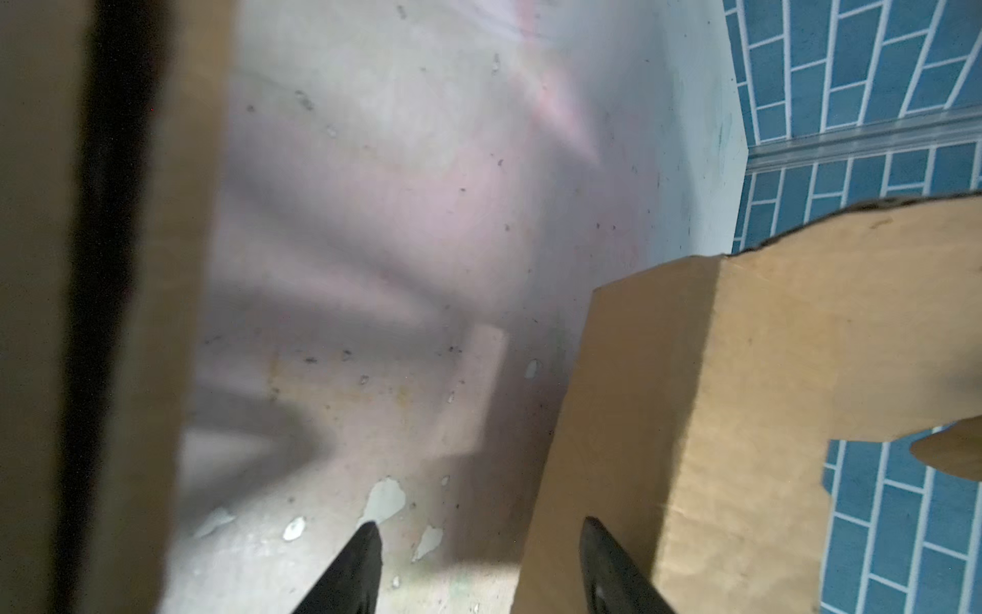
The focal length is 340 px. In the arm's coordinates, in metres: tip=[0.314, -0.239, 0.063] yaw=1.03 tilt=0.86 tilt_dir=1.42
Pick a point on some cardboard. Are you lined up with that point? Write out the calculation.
Cardboard: at (744, 356)
Going straight down, the gripper lands at: (373, 466)
Error right in the image ≈ 0.078 m
Error up in the image ≈ 0.040 m
Image right, in the arm's axes = (cos(yaw), sin(yaw)) = (cos(1.03), sin(1.03)) = (0.515, 0.857)
Image up, in the arm's axes = (-sin(yaw), cos(yaw)) = (-0.857, 0.515)
Move = error right × image right + error up × image up = 0.078 × (0.515, 0.857) + 0.040 × (-0.857, 0.515) = (0.006, 0.087) m
Goal = tip + move = (0.314, -0.239) + (0.006, 0.087) = (0.320, -0.152) m
Distance to move = √(0.006² + 0.087²) = 0.087 m
Lined up (within 0.02 m)? 0.087 ≥ 0.02, so no
